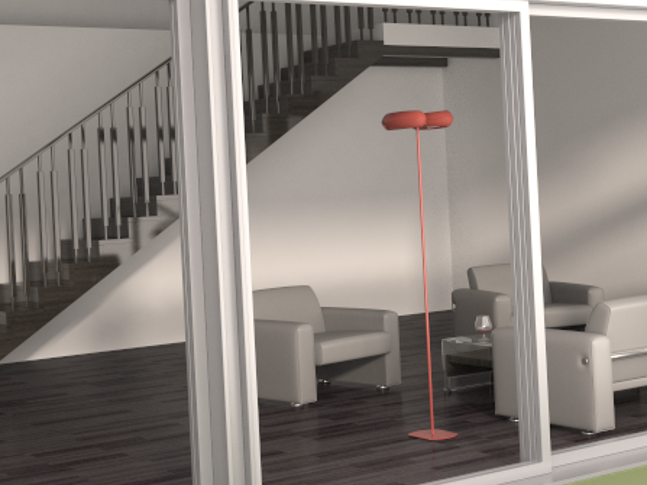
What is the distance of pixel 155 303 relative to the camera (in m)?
12.3

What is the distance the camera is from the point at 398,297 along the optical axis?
13.8m

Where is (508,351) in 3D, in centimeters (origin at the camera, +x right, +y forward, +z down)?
(106, 733, 62)

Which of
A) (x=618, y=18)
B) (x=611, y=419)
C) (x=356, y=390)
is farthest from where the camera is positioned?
(x=356, y=390)

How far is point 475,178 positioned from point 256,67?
2708 millimetres

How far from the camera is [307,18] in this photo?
1436 centimetres

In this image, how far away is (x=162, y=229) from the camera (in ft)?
36.9

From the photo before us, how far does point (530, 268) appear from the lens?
593 centimetres

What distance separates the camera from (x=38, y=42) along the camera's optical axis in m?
11.6

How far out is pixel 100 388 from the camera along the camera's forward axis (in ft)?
31.6

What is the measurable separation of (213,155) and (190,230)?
318 mm

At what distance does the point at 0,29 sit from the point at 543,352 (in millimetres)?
7144

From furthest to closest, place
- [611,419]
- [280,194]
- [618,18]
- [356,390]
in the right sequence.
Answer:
1. [280,194]
2. [356,390]
3. [611,419]
4. [618,18]

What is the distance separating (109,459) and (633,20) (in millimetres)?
3592

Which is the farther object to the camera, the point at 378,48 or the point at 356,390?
the point at 378,48

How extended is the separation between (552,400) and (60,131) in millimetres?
6247

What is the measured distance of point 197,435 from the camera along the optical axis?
5.07 metres

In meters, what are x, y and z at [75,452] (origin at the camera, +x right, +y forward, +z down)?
(-1.37, 7.23, 1.16)

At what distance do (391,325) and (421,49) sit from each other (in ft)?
15.5

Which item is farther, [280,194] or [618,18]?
[280,194]

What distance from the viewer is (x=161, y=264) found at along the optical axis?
40.4ft

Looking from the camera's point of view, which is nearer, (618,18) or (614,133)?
(618,18)

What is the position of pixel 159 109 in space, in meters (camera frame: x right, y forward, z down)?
(-1.42, 11.20, -1.16)
